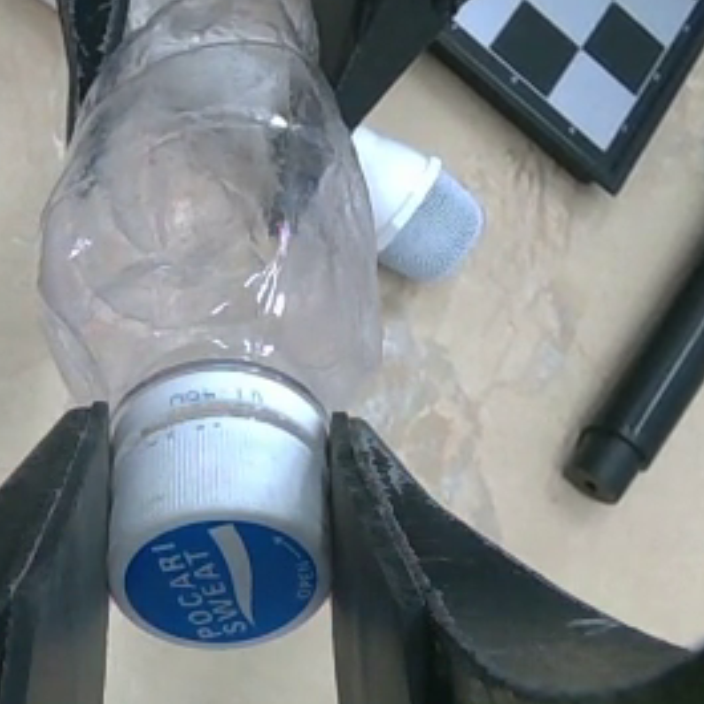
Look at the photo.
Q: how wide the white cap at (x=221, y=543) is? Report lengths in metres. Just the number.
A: 0.022
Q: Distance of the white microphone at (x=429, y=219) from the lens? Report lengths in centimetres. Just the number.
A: 40.6
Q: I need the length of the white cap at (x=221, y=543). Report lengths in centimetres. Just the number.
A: 3.7
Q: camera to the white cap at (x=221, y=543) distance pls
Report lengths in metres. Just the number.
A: 0.126
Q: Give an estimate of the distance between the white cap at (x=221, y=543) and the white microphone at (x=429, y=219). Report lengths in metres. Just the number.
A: 0.297
